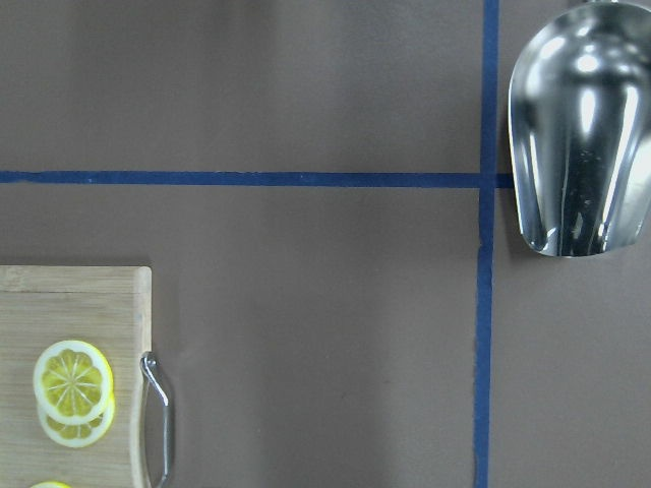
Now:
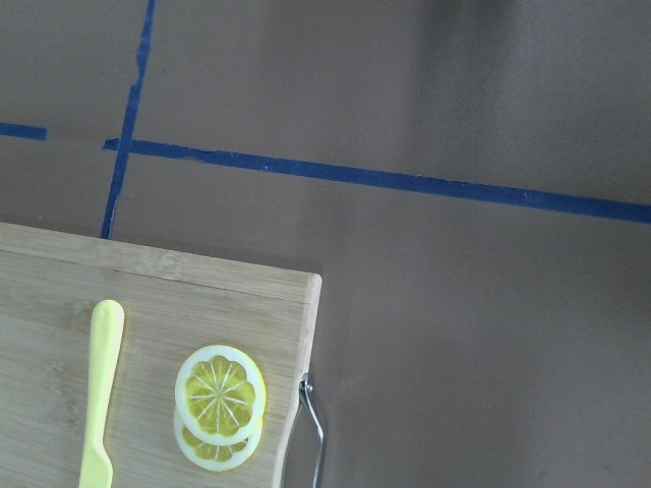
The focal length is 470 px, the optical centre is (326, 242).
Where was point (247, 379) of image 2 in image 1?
[93, 365]
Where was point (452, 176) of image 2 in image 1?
[244, 168]
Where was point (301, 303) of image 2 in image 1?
[131, 293]
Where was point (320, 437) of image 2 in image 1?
[165, 402]
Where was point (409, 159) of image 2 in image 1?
[208, 158]
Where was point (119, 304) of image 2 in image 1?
out of view
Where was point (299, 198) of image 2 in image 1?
[123, 203]
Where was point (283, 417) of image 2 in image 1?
[130, 391]
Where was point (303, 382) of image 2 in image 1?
[143, 359]
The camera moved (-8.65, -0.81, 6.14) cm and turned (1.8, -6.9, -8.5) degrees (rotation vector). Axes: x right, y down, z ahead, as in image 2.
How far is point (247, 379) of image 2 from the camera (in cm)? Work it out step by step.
Match in image 1: (93, 365)
Lens distortion: small
Without the rotation = (93, 365) rotated by (-1.8, 6.9, 8.5) degrees = (143, 344)
Disparity in x = 143 - 247 = -104 px
Pixels from centre = 143 - 326 = -183 px
Depth = (focal length · move right - pixels from centre · move ahead) / disparity = (470 · (-8.65) - (-183) · 6.14) / (-104) = (-4065.5 - (-1123.62)) / (-104) = -2941.88 / (-104) = 28.3 cm
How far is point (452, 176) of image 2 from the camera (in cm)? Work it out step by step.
Match in image 1: (244, 168)
Lens distortion: small
Without the rotation = (244, 168) rotated by (-1.8, 6.9, 8.5) degrees = (312, 177)
Disparity in x = 312 - 452 = -140 px
Pixels from centre = 312 - 326 = -14 px
Depth = (focal length · move right - pixels from centre · move ahead) / disparity = (470 · (-8.65) - (-14) · 6.14) / (-140) = (-4065.5 - (-85.96)) / (-140) = -3979.54 / (-140) = 28.4 cm
